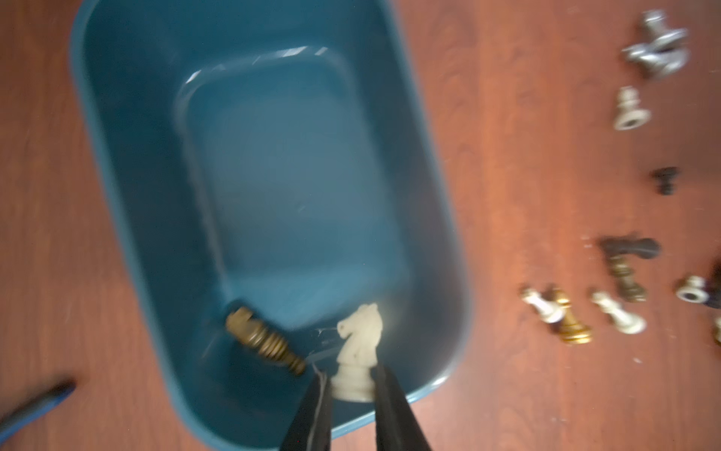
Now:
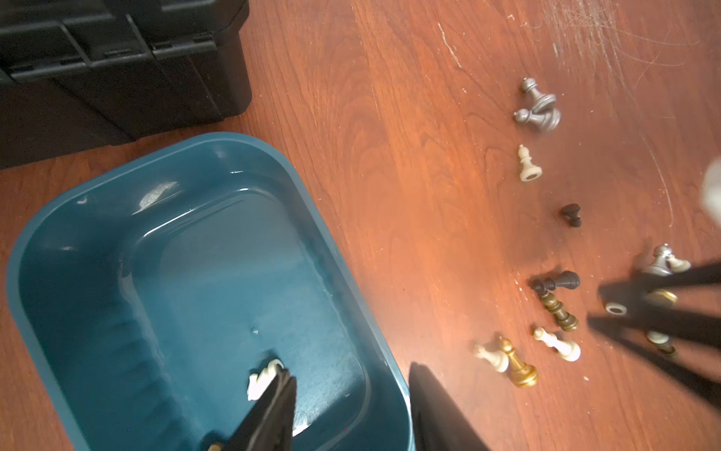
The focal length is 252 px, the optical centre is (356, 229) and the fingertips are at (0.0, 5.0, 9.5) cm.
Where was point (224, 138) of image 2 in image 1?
out of view
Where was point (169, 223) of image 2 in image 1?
[232, 69]
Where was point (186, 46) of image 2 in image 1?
out of view
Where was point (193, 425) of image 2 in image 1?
[223, 285]
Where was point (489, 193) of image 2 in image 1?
[575, 133]
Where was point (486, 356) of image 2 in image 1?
[536, 302]
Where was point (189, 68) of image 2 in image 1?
out of view
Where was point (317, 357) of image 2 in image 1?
[360, 252]
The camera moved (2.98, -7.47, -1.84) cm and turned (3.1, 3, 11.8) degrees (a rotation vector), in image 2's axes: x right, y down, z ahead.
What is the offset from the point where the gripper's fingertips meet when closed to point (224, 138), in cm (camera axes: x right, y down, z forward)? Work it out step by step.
In image 1: out of view, so can't triangulate
Depth ≈ 16.2 cm
Right of the camera ≈ -8.5 cm
Down from the camera ≈ -5.5 cm
Offset = (right, down, depth) - fingertips = (-8.5, -5.5, 16.2) - (0.0, 5.0, 9.5) = (-8.5, -10.5, 6.7) cm
Between the fingers? no
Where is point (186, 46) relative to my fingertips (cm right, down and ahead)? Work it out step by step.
In image 1: out of view, so can't triangulate
Depth ≈ 13.2 cm
Right of the camera ≈ -8.9 cm
Down from the camera ≈ -9.0 cm
Offset = (right, down, depth) - fingertips = (-8.9, -9.0, 13.2) - (0.0, 5.0, 9.5) = (-8.9, -14.0, 3.7) cm
Between the fingers? no
